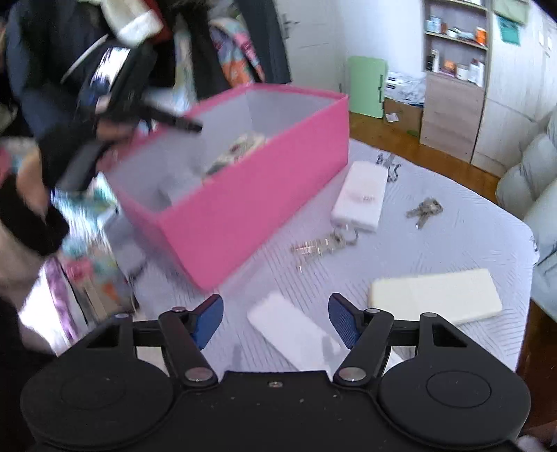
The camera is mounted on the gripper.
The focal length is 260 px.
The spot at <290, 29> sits 134 centimeters from the camera.
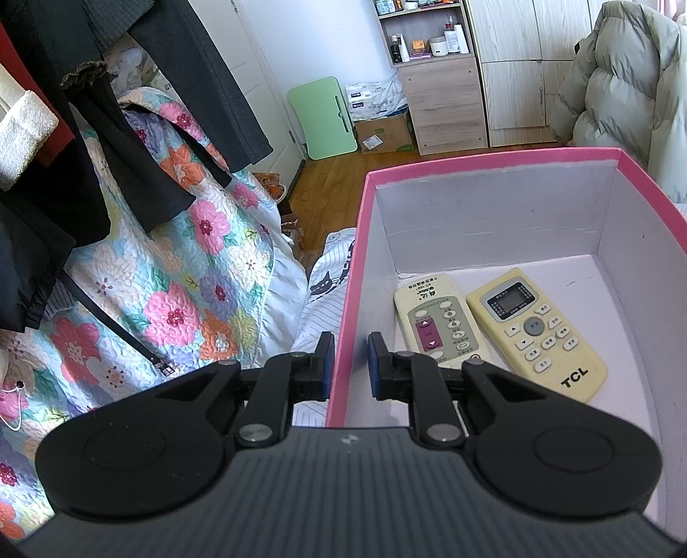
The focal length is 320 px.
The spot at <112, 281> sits 52 centimeters from the camera.
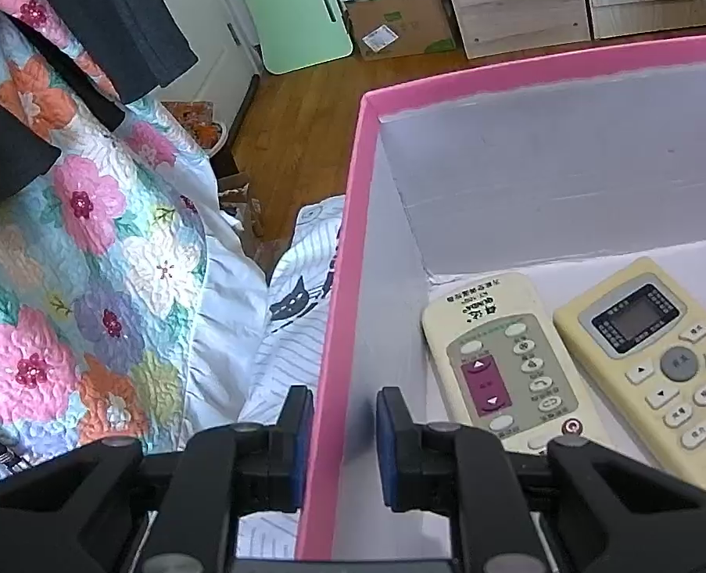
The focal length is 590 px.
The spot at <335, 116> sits 187 centimeters from the camera.
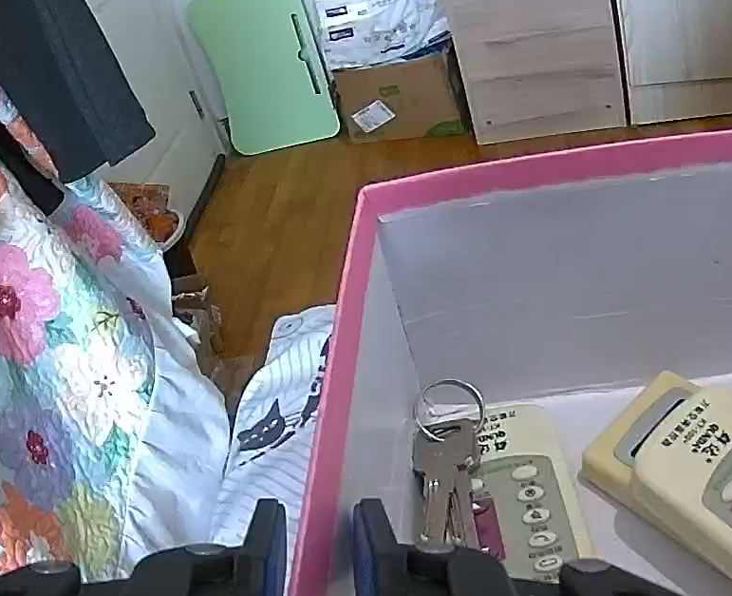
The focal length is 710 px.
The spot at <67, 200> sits 95 centimeters from the camera.
